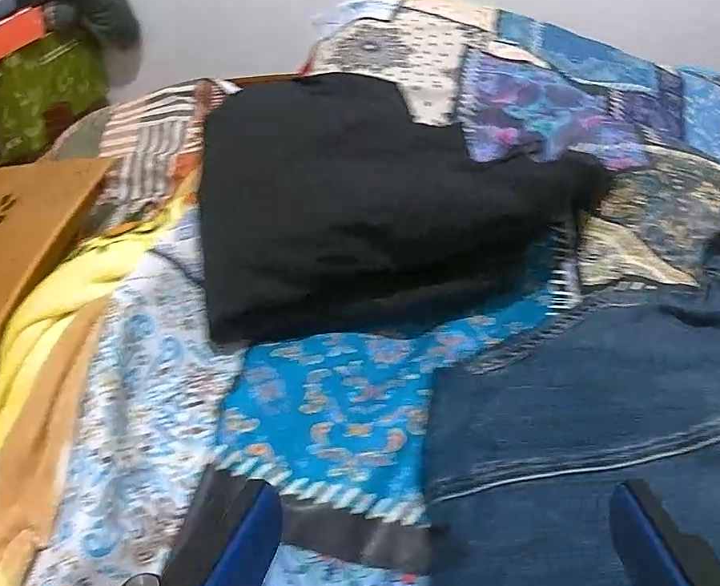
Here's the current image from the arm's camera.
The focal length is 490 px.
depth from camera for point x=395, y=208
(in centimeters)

28.9 centimeters

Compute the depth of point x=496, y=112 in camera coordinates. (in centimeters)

47.2 centimeters

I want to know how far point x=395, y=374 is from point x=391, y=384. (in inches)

0.4 inches

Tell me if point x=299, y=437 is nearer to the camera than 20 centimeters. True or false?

false

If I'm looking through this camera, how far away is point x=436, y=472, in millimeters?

239 millimeters

